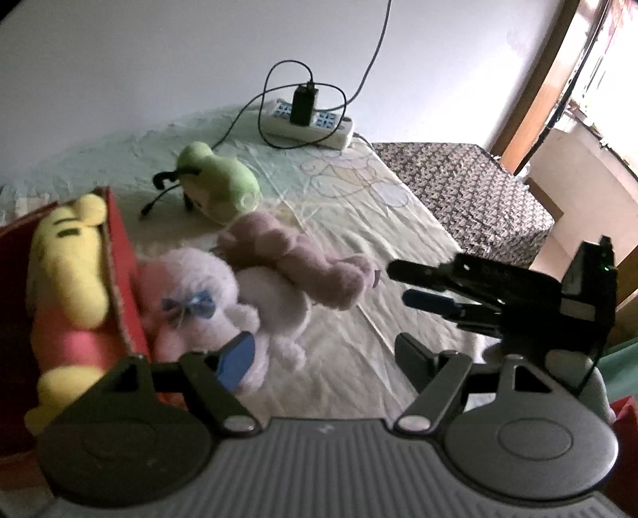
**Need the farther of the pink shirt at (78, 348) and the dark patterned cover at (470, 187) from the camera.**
The dark patterned cover

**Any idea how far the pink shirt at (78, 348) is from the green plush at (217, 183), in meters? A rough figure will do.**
~0.24 meters

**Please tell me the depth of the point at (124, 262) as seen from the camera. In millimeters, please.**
~190 millimeters

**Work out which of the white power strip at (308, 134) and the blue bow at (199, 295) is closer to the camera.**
The blue bow

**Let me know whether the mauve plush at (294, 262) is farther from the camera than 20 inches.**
No

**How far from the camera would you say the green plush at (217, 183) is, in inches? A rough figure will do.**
~12 inches

